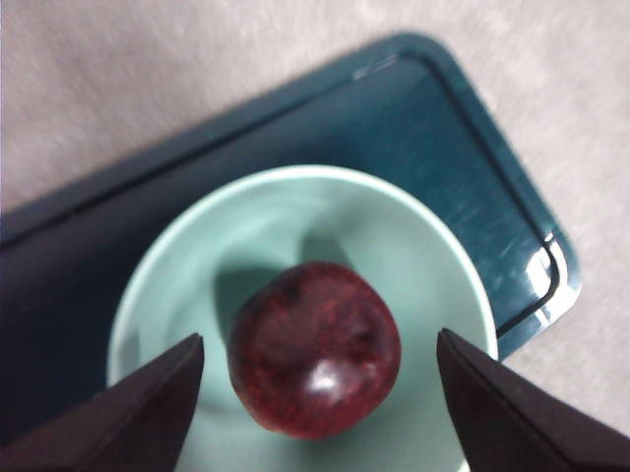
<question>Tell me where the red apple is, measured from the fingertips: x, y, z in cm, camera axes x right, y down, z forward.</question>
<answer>(-0.4, 0.4, 1.6)</answer>
